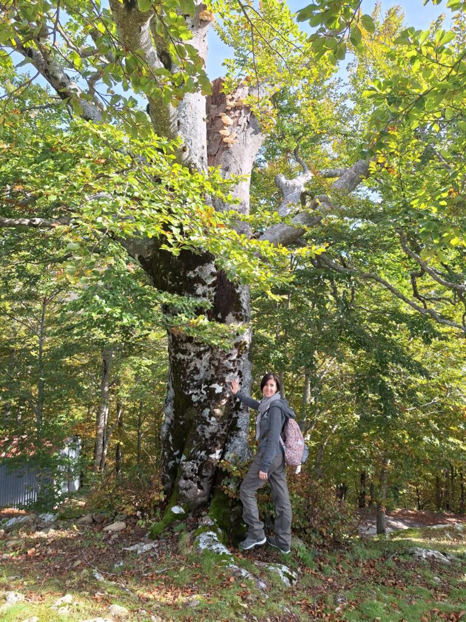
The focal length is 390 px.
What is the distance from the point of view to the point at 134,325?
171 inches

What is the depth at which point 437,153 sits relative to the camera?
7.04 metres

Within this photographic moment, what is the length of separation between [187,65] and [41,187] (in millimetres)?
2959

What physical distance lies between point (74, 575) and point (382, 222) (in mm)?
6143

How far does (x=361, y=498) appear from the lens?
21594 millimetres

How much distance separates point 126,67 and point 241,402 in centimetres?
425

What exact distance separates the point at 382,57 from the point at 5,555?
384 inches

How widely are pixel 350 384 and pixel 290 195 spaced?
4.12 m

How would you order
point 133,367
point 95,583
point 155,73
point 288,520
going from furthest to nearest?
point 133,367 > point 288,520 > point 95,583 > point 155,73

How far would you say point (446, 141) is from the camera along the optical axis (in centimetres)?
748

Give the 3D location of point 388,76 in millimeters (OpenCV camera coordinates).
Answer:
(2242, -3383, 5594)

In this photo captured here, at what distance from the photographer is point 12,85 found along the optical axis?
766 cm

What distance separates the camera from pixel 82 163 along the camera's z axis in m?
3.88

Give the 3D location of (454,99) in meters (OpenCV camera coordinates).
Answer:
(1.85, -1.77, 3.23)

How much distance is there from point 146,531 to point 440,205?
4.98 m

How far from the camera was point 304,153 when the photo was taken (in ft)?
33.9

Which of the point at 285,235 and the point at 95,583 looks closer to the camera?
the point at 95,583

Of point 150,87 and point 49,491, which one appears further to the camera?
point 49,491

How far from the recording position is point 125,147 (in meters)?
4.09

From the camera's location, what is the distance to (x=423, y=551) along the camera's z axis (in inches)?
240

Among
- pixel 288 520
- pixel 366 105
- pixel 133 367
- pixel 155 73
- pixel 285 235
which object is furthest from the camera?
pixel 133 367

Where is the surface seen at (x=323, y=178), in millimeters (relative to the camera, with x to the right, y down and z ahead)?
(1780, -2590, 7590)

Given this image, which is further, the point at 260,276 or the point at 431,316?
the point at 431,316
